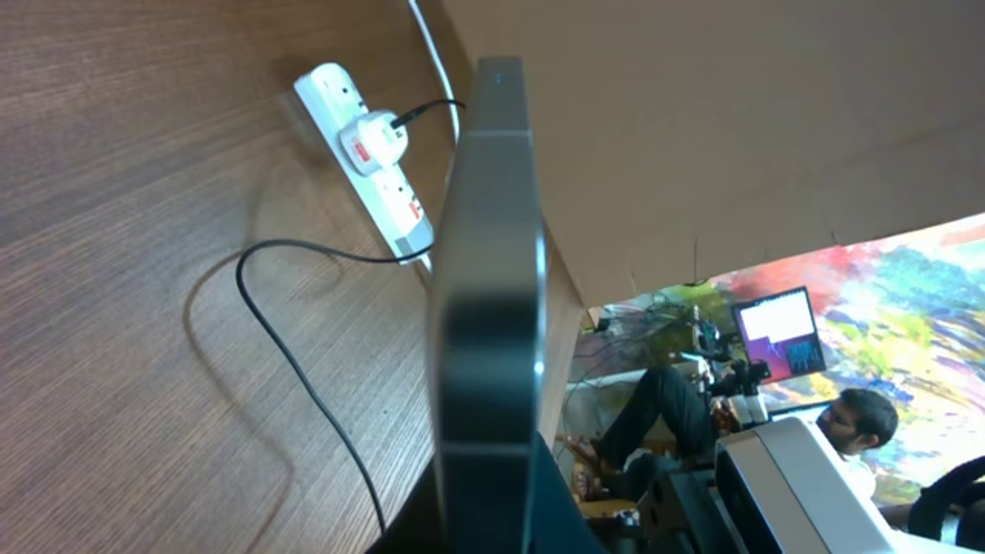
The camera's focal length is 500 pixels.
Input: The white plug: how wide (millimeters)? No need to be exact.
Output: 57
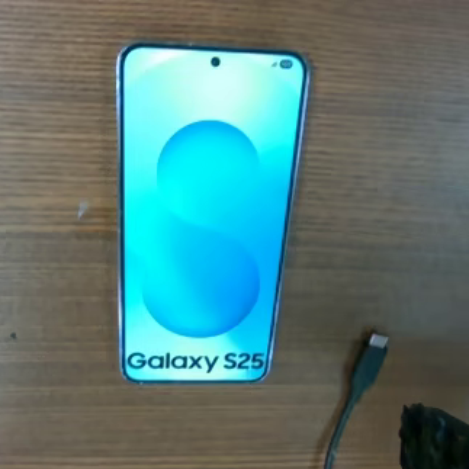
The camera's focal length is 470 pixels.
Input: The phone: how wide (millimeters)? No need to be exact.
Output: 70
